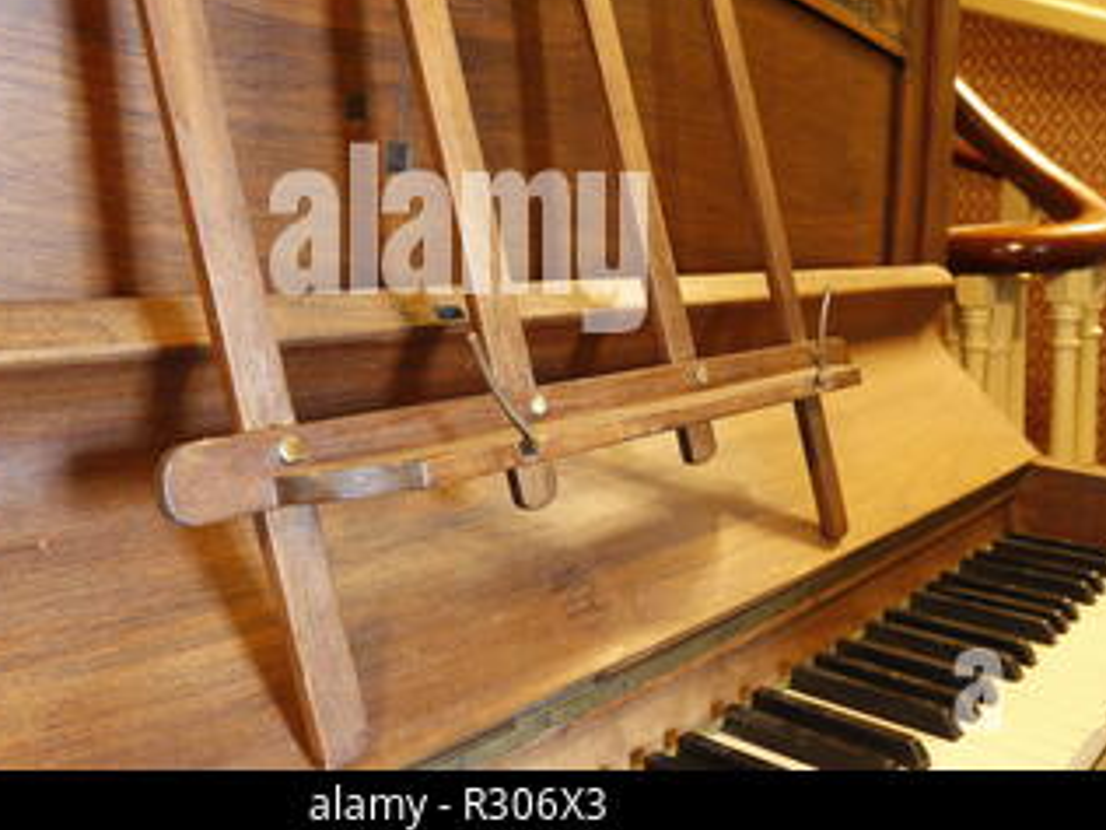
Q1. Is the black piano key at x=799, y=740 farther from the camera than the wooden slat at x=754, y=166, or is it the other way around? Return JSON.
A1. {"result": "wooden slat"}

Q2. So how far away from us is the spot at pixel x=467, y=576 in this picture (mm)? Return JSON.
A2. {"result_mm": 598}

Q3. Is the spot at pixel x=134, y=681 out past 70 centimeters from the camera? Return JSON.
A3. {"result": false}

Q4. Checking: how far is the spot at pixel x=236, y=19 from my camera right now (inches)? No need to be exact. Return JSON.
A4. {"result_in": 23}

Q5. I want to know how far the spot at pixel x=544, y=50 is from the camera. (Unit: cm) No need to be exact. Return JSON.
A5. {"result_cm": 73}

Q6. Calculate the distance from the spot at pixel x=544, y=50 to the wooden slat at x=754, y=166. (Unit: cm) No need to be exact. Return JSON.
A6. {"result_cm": 13}

